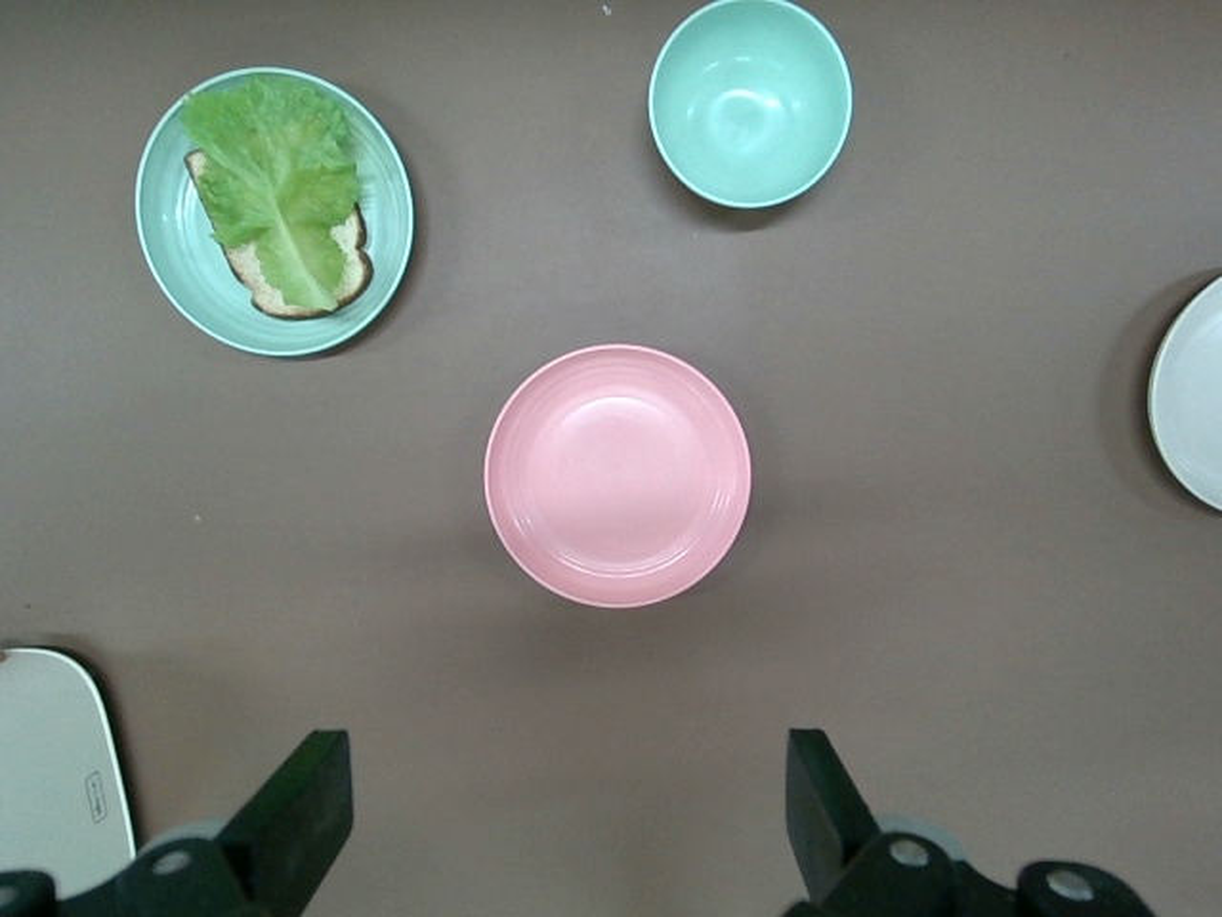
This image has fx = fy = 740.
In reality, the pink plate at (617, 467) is 19.6 centimeters wide.
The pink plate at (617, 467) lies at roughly 57.1 centimeters from the camera.
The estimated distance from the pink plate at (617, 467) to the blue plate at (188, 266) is 35.3 centimeters.
